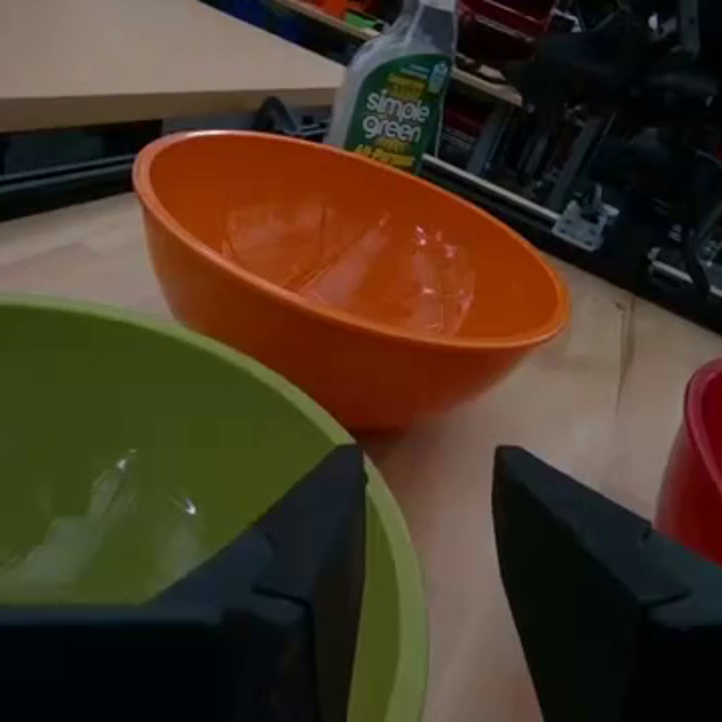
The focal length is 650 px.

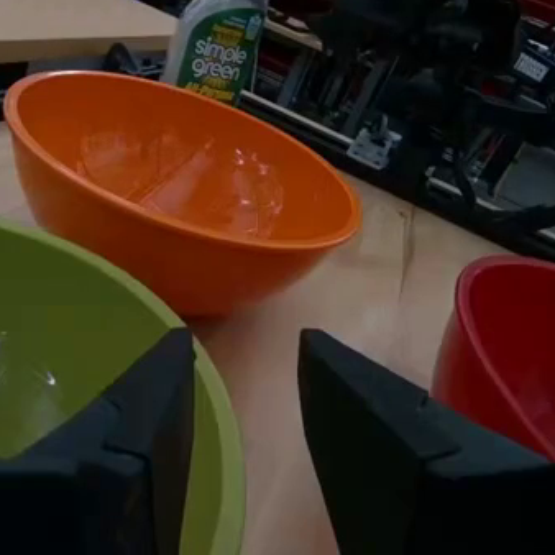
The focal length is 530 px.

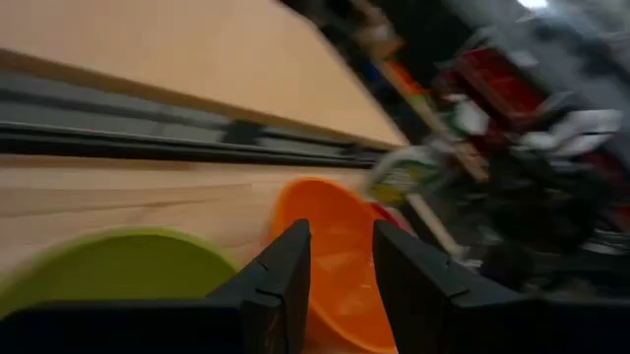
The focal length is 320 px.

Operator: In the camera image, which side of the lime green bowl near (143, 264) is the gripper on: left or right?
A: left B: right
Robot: B
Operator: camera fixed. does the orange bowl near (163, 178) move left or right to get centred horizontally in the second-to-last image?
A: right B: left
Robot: A
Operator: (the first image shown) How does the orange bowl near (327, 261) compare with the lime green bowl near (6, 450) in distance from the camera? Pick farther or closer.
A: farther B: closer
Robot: A
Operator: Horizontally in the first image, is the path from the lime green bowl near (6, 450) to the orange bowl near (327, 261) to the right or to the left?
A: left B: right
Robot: B
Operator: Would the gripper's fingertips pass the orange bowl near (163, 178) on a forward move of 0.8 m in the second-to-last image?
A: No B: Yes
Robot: B
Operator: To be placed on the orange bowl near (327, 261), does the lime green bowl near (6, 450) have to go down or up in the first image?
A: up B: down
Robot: A
